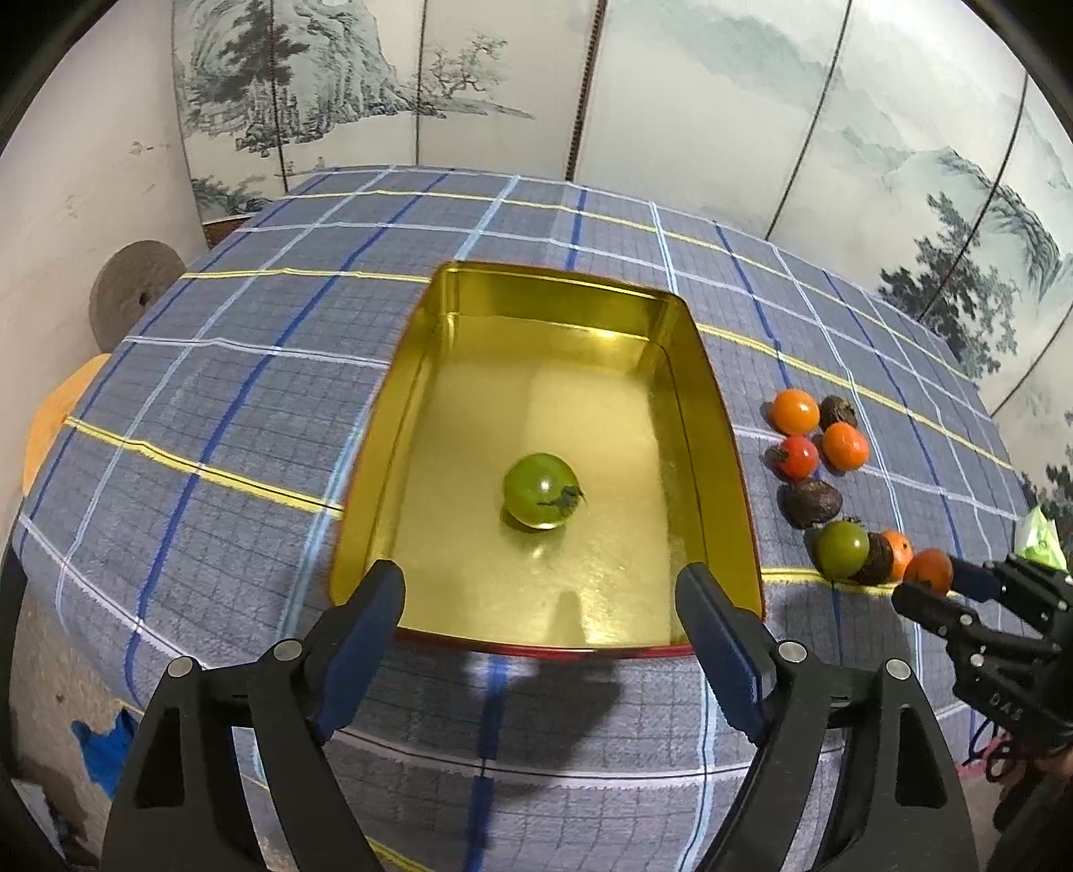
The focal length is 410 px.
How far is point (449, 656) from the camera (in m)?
0.165
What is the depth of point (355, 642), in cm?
7.6
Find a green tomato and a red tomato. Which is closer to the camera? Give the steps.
Green tomato: at (542, 495), depth ≈ 18.4 cm
Red tomato: at (795, 458), depth ≈ 23.2 cm
Depths: 18.4 < 23.2
Closer: green tomato
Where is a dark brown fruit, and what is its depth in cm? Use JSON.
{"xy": [810, 501], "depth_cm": 21.2}
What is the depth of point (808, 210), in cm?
68.3
